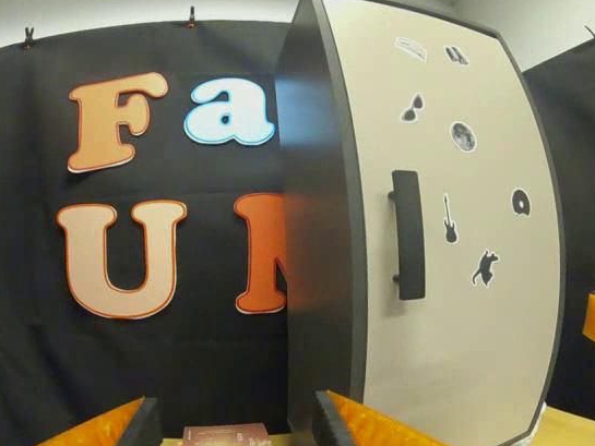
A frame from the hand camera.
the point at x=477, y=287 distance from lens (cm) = 44
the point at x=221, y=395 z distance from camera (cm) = 79
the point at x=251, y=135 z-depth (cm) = 91
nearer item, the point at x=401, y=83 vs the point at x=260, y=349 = point at x=401, y=83
